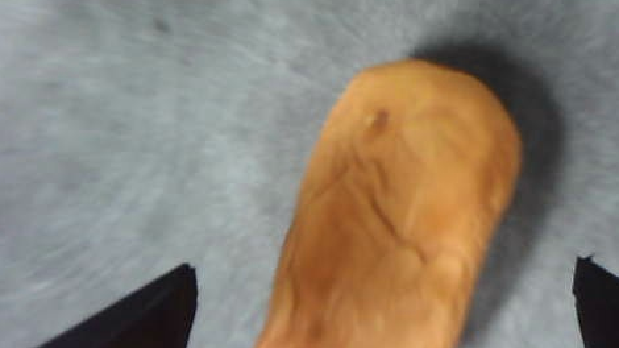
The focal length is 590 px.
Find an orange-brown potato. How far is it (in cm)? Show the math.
Location: (407, 187)
Endpoints: (292, 223), (472, 288)
Apparent span = sqrt((472 - 292)**2 + (288 - 223)**2) = 191 px
True span ~ 4.2 cm
Distance = focal length * true span / apparent span = 590 * 4.2 / 191 = 13.0 cm
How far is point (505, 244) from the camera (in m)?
0.157
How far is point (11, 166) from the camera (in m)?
0.197
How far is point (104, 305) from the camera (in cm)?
19.0
